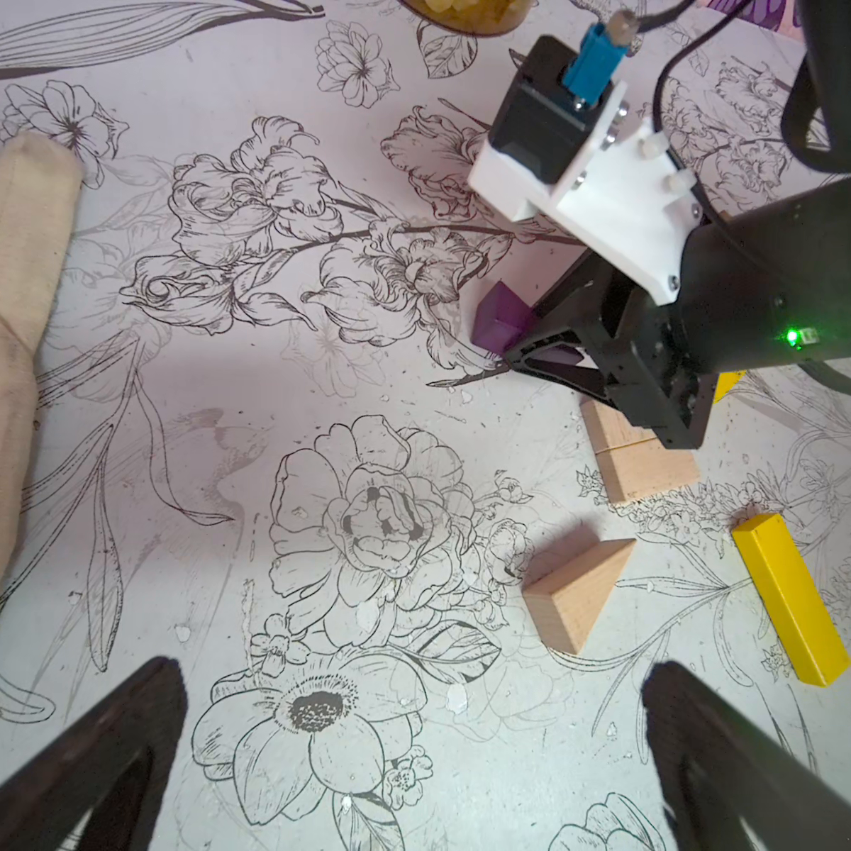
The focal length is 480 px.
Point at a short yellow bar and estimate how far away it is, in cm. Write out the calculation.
Location: (773, 559)
Edge pixels: (768, 612), (816, 589)
Size in pixels = sqrt((816 - 768)**2 + (612 - 589)**2) = 53 px
Real size ~ 3.3 cm
Depth = focal length * real size / size in pixels = 480 * 3.3 / 53 = 29.9 cm
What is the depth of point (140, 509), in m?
0.209
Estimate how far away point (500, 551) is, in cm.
25.4
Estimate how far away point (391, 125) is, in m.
0.308
